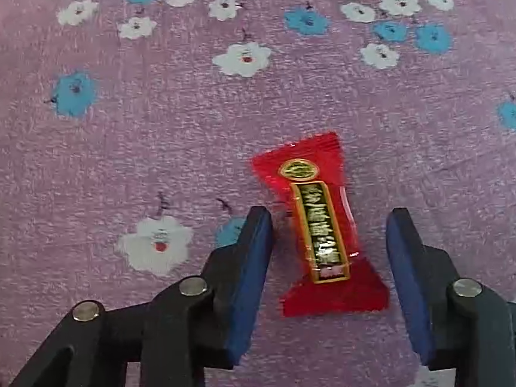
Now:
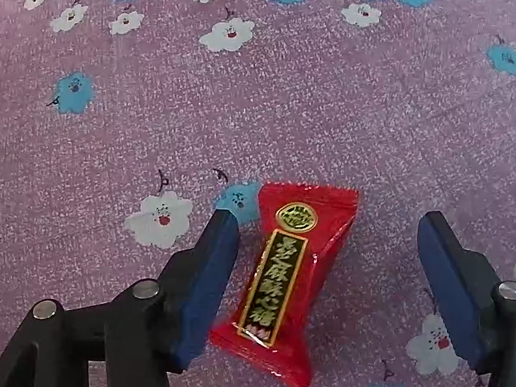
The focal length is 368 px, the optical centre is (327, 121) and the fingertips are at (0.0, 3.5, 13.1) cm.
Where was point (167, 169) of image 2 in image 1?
[168, 192]
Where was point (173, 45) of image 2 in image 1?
[185, 61]
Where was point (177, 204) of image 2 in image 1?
[176, 231]
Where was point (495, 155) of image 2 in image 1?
[499, 212]
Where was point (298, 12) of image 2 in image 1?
[316, 45]
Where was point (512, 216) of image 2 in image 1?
[509, 274]
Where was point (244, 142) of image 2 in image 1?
[252, 175]
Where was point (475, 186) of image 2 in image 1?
[477, 242]
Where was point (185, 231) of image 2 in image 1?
[182, 260]
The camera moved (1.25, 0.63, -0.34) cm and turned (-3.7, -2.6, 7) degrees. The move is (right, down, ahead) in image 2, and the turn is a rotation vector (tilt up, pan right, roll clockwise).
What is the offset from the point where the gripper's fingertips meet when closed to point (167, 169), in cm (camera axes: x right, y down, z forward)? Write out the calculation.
Same point in image 1: (168, 192)
Lens distortion: noticeable, but triangulation still works here
Without the rotation = (168, 192) rotated by (3.7, 2.6, -7) degrees = (197, 184)
Shift in x = 197 - 167 = 30 px
Pixels from centre = 197 - 327 = -130 px
Depth = (focal length * move right - pixels from centre * move ahead) / shift = (368 * 1.25 - (-130) * (-0.34)) / 30 = (460 - 44.2) / 30 = 415.8 / 30 = 13.9 cm
Right of the camera ~ -6.5 cm
Down from the camera ~ 2.0 cm
Offset = (right, down, depth) - fingertips = (-6.5, 2.0, 13.9) - (0.0, 3.5, 13.1) = (-6.5, -1.5, 0.8) cm
Between the fingers? no
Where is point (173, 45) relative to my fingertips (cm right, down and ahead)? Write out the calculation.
Same point in image 1: (185, 61)
Lens distortion: too large to triangulate
Depth by eye ~ 17.0 cm
Right of the camera ~ -7.7 cm
Down from the camera ~ -3.8 cm
Offset = (right, down, depth) - fingertips = (-7.7, -3.8, 17.0) - (0.0, 3.5, 13.1) = (-7.7, -7.3, 3.9) cm
Between the fingers? no
